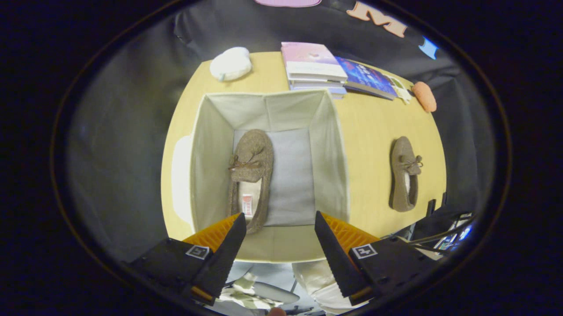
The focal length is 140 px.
In this picture, how far from the camera is the surface at [286, 178], in cm? Digits only.
=> 30.5
What's the depth to the surface at [368, 104], in cm? Digits only.
=> 38.1
What's the camera's distance to the surface at [295, 80], in cm? Digits only.
=> 30.3
Estimate how far from the lens the surface at [378, 116] is. [cm] Digits only.
=> 37.2
Tell me how far into the scene the surface at [337, 131] sits, measured from the camera. [cm] Digits only.
=> 17.4
